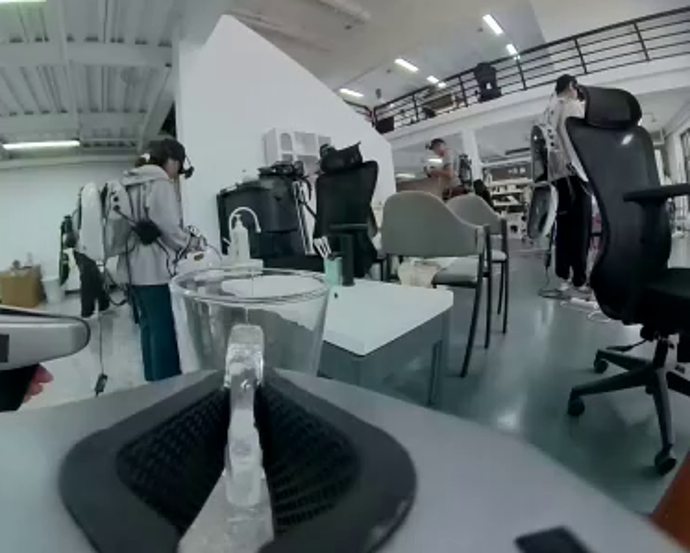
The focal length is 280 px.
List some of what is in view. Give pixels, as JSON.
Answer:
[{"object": "clear cup", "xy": [250, 313]}]

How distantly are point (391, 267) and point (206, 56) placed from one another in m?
2.236

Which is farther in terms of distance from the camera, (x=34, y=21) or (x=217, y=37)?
(x=217, y=37)

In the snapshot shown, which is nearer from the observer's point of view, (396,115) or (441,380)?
(441,380)

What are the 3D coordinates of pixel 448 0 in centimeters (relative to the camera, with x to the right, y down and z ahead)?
(278.8, -564.6, 452.7)

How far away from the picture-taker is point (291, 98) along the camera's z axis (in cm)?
337.4

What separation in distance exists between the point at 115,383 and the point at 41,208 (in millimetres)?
4049

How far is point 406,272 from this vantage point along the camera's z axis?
4.488ft

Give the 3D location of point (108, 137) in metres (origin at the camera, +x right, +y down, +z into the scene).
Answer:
(-3.604, -2.149, 2.939)

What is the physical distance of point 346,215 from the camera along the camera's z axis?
5.632ft

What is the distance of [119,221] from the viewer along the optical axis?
1.046m

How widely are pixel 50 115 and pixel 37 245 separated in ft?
7.562

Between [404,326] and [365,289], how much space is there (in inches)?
11.79

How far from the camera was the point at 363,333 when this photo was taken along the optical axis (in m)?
0.605

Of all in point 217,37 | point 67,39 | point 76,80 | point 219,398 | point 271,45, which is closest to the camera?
point 219,398

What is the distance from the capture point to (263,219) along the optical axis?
1870 millimetres

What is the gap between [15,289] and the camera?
2.363m

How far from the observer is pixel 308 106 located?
3.599m
